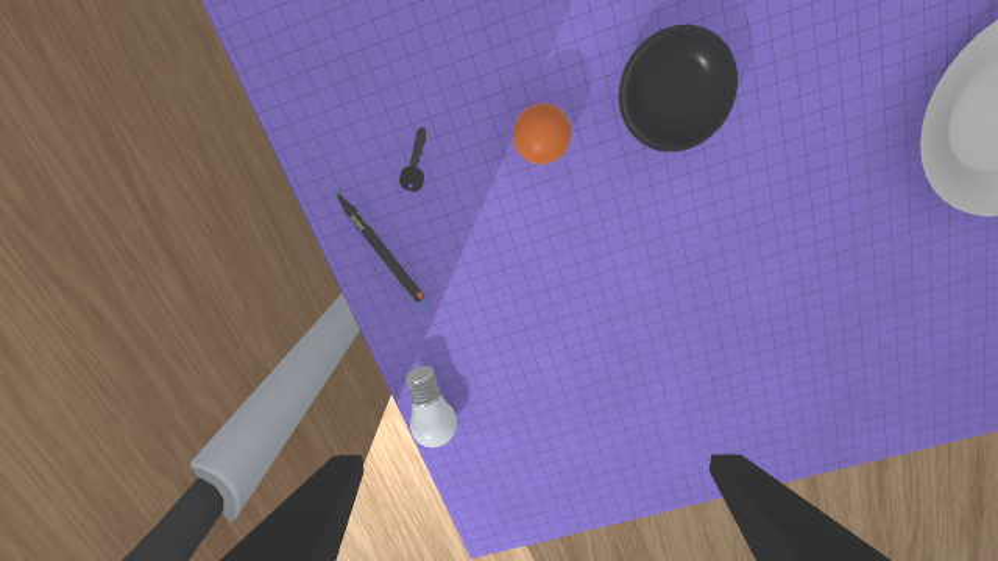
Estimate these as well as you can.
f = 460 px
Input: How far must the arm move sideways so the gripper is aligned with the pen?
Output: 10.1 cm to the left
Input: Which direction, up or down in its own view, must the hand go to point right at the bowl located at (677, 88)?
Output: Up
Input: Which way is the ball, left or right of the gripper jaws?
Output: Right
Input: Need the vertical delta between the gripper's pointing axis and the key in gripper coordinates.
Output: 3.9 cm up
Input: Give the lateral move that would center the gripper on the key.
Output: 7.3 cm to the left
